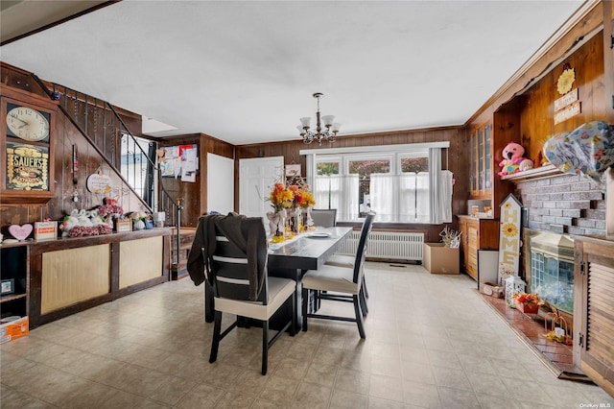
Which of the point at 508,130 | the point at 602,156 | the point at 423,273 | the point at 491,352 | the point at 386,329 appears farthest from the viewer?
the point at 423,273

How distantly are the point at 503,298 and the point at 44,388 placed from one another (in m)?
4.33

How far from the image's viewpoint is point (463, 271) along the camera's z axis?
4289 millimetres

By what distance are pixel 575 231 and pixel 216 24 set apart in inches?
136

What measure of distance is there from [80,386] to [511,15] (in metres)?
3.89

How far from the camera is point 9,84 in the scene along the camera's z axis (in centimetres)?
260

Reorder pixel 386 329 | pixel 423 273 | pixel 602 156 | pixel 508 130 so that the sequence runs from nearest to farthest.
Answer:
1. pixel 602 156
2. pixel 386 329
3. pixel 508 130
4. pixel 423 273

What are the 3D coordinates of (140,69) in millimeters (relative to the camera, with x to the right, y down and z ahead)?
(-1678, -1359, 2631)

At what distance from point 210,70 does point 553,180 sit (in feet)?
11.9

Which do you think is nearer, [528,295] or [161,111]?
[528,295]

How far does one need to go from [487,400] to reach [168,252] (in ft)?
13.1

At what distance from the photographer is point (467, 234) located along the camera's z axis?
13.6 ft

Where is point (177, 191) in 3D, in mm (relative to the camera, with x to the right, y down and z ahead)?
(-2700, -271, 5461)

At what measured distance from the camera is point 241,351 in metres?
2.08

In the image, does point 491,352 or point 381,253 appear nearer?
point 491,352

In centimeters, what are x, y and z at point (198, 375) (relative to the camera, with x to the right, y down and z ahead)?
(-74, 117, 178)

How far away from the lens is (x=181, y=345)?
216cm

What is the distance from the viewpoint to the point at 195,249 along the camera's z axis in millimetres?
1957

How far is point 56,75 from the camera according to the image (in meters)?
2.74

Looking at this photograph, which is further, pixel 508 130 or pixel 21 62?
pixel 508 130

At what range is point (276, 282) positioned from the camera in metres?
2.16

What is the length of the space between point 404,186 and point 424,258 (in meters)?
1.36

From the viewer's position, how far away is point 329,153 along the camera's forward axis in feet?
17.6
